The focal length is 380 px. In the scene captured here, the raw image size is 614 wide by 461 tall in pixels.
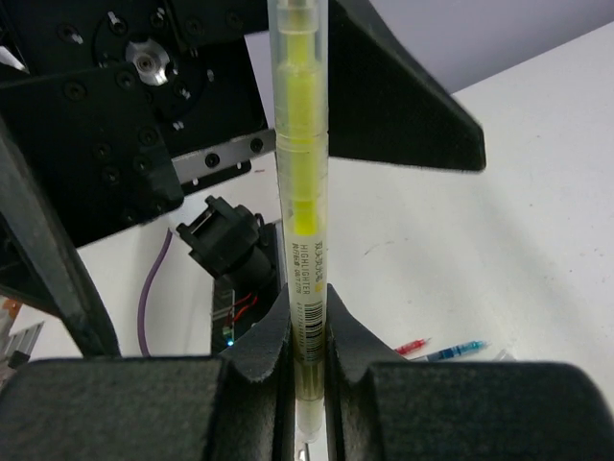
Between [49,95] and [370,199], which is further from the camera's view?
[370,199]

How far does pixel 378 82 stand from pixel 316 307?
7.0 centimetres

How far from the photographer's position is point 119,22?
0.409ft

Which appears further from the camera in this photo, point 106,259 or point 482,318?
point 106,259

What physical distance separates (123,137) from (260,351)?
8.4 centimetres

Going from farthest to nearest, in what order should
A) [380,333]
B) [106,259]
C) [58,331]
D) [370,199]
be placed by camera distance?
[106,259], [58,331], [370,199], [380,333]

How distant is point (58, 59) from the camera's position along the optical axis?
0.389 feet

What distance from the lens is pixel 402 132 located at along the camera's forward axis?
11.6 cm

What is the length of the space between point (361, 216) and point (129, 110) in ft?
1.499

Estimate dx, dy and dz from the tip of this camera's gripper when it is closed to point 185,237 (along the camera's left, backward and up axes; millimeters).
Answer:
(149, -289, 17)

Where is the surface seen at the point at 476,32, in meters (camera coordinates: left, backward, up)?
(-0.268, -0.619, 0.339)

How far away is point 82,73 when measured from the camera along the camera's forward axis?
109mm

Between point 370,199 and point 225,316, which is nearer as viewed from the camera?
point 225,316

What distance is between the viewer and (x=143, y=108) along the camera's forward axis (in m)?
0.120

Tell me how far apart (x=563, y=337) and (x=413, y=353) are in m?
0.143

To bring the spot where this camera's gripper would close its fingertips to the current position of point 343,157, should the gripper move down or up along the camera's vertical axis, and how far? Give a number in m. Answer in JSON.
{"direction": "up", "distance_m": 0.048}

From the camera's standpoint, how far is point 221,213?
448 millimetres

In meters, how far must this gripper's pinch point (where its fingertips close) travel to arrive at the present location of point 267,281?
0.390

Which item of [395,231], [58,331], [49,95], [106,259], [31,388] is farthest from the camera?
[106,259]

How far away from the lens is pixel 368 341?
0.287 ft

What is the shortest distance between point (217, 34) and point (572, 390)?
0.459 ft

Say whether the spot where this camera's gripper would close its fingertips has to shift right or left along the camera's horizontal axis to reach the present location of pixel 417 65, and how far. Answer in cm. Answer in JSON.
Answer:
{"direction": "right", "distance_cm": 3.1}

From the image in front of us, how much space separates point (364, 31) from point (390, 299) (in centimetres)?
37.7

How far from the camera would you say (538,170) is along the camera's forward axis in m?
0.481

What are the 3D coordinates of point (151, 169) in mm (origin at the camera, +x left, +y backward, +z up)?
(55, -126, 22)

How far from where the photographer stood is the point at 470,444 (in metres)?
0.030

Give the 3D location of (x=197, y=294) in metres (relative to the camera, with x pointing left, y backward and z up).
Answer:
(0.183, -0.588, -0.090)
